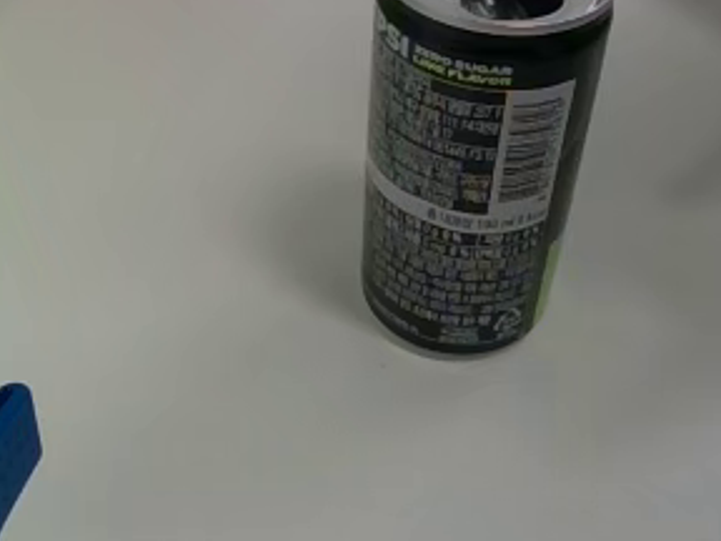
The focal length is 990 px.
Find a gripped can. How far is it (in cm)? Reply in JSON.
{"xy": [486, 66], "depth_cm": 19.9}
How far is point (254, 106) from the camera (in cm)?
33.2
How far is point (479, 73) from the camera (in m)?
0.200
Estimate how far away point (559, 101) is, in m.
0.209
